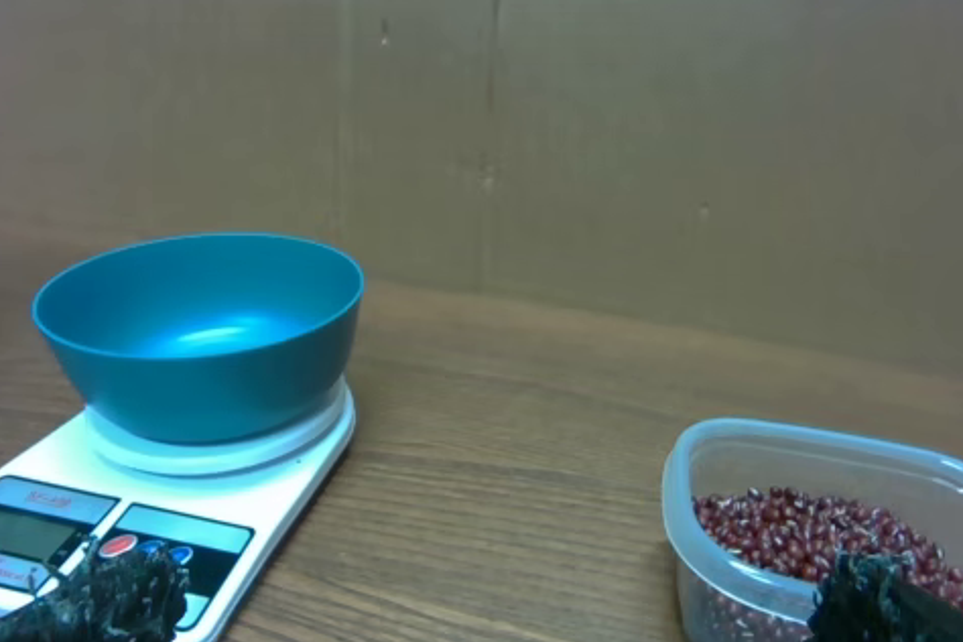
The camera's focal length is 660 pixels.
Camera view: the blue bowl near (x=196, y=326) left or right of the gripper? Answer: left
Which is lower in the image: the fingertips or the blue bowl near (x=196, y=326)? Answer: the fingertips
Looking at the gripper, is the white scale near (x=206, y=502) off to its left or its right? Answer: left
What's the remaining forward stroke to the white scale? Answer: 19.2 centimetres
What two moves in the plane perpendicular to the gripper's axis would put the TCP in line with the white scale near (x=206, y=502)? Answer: 14.9 centimetres to the left, then 13.5 centimetres down
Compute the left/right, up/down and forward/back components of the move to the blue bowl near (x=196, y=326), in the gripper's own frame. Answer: 20.3 centimetres to the left, then 9.5 centimetres down, then 32.2 centimetres forward
